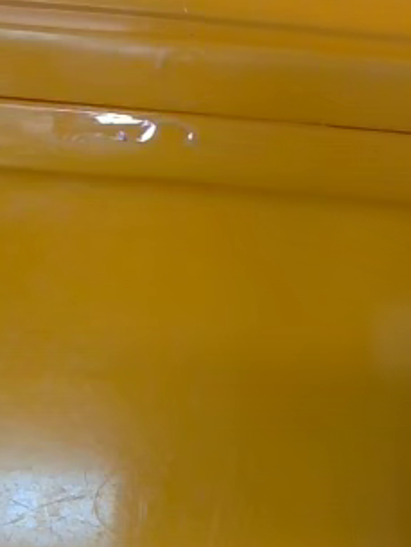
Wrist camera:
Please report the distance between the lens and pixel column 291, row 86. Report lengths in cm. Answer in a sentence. Measured from the camera, pixel column 291, row 86 is 15.4 centimeters away.
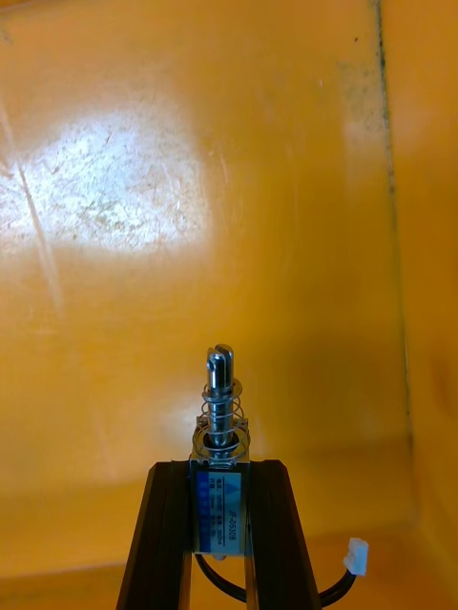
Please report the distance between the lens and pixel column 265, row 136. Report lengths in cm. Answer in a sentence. Measured from the camera, pixel column 265, row 136 is 15.2 centimeters away.
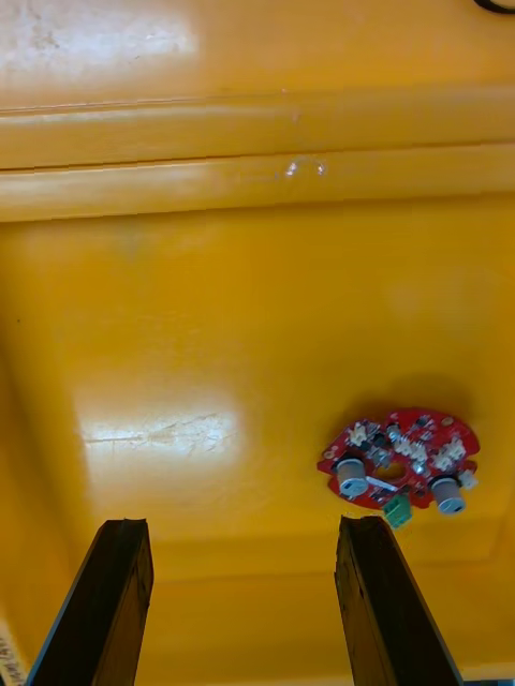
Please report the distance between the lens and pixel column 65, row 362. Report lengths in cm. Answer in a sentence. Measured from the camera, pixel column 65, row 362 is 22.7 centimeters away.
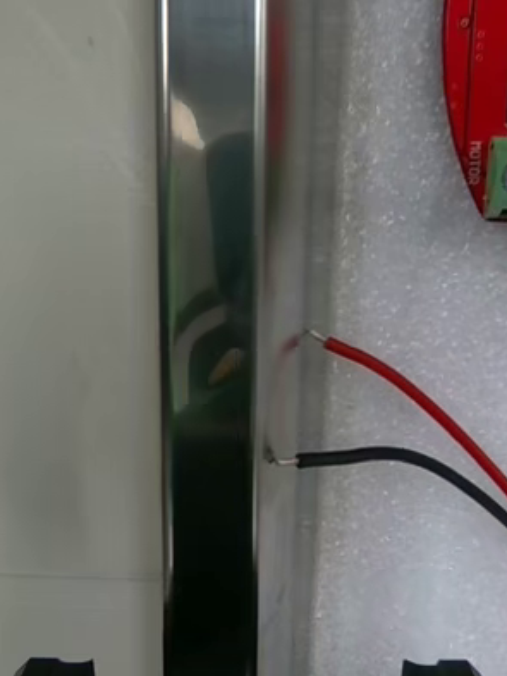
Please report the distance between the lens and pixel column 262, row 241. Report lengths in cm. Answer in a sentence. Measured from the camera, pixel column 262, row 241 is 7.4 centimeters away.
